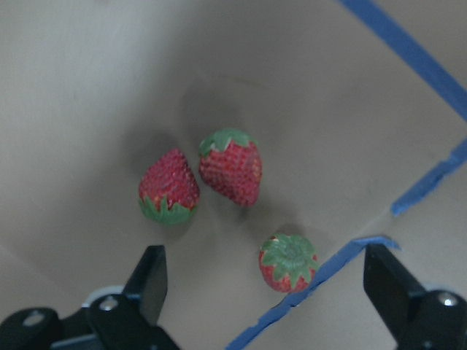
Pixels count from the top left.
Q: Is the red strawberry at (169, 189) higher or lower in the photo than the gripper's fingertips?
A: higher
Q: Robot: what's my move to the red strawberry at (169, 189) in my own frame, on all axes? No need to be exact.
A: 5 cm to the left / 3 cm up / 1 cm forward
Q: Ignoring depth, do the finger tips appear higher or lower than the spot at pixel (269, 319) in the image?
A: higher
